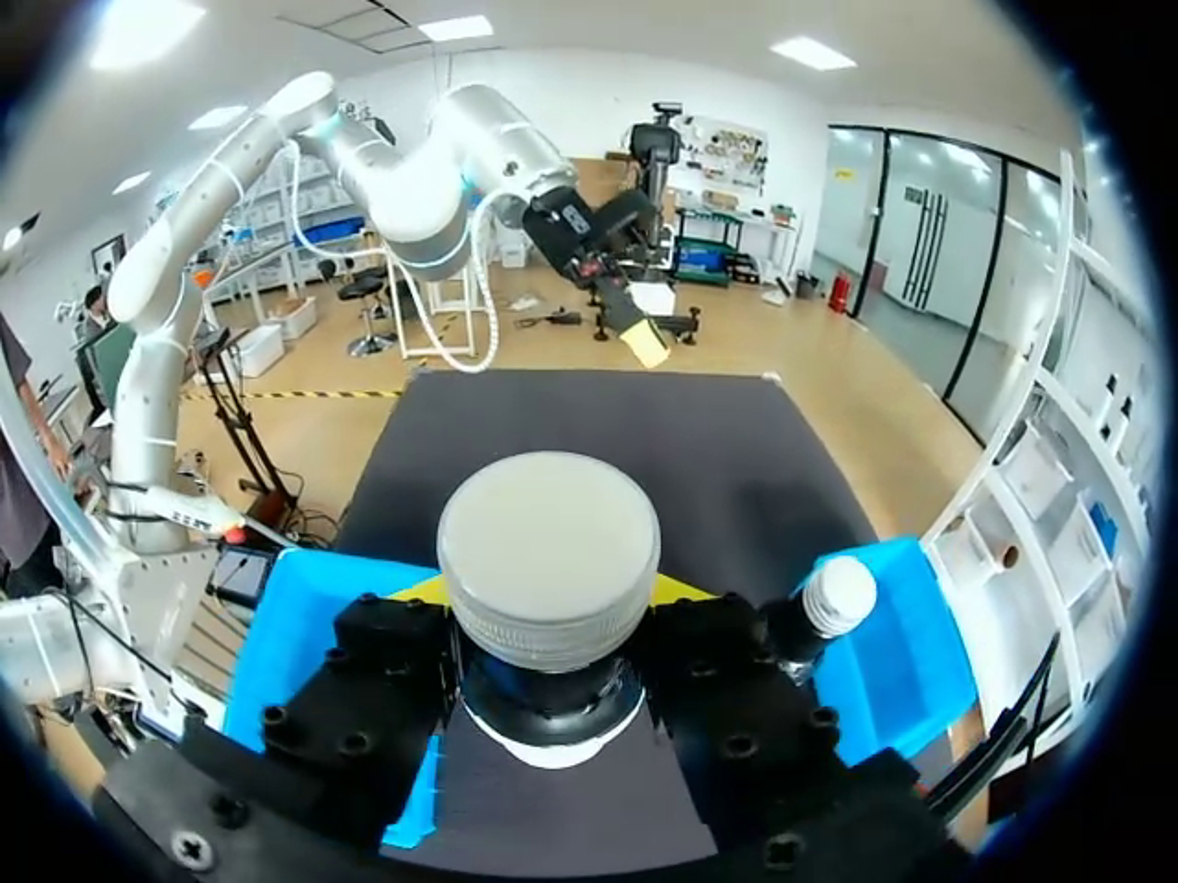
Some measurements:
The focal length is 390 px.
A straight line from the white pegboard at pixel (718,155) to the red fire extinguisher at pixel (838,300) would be 205.4 centimetres long.
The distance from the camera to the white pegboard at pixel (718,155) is 321.7 centimetres.
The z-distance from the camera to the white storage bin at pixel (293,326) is 233.1 centimetres.
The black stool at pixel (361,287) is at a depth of 205.0 centimetres.
